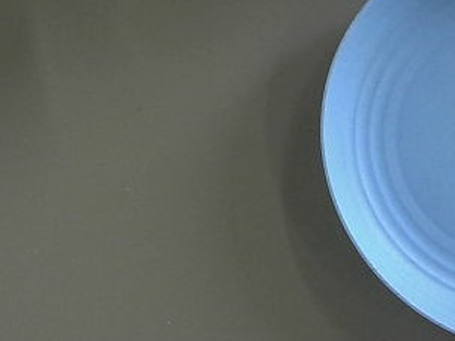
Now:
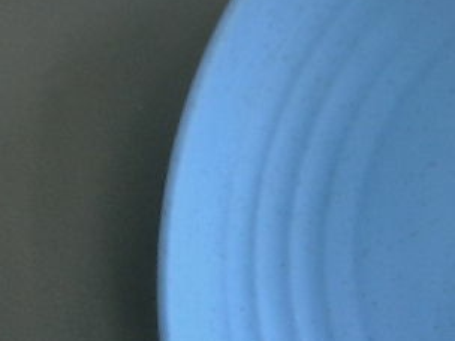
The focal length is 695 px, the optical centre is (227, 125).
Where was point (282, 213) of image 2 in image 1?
[366, 120]
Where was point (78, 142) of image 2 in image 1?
[283, 97]
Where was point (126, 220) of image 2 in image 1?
[303, 128]
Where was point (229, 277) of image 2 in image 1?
[346, 142]
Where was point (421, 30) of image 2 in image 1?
[421, 48]
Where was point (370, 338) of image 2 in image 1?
[404, 173]
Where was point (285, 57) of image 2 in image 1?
[364, 59]
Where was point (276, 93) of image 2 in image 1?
[361, 73]
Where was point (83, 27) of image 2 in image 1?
[284, 53]
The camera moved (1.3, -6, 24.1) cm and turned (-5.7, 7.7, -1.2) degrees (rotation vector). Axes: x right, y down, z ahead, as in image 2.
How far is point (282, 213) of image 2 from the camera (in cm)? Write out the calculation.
Same point in image 1: (366, 120)
Lens distortion: small
Corrected for the turn = (366, 120) rotated by (5.7, -7.7, 1.2) degrees = (272, 53)
Parallax in y = 53 − 213 = -160 px
Pixels from centre = 53 − 125 = -72 px
Depth = (focal length × move down − pixels from centre × move ahead) / parallax = (695 × (-6) − (-72) × 24.1) / (-160) = (-4170 − (-1735.2)) / (-160) = -2434.8 / (-160) = 15.2 cm
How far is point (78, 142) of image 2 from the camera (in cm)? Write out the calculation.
Same point in image 1: (283, 97)
Lens distortion: small
Corrected for the turn = (283, 97) rotated by (5.7, -7.7, 1.2) degrees = (191, 27)
Parallax in y = 27 − 142 = -115 px
Pixels from centre = 27 − 125 = -98 px
Depth = (focal length × move down − pixels from centre × move ahead) / parallax = (695 × (-6) − (-98) × 24.1) / (-115) = (-4170 − (-2361.8)) / (-115) = -1808.2 / (-115) = 15.7 cm
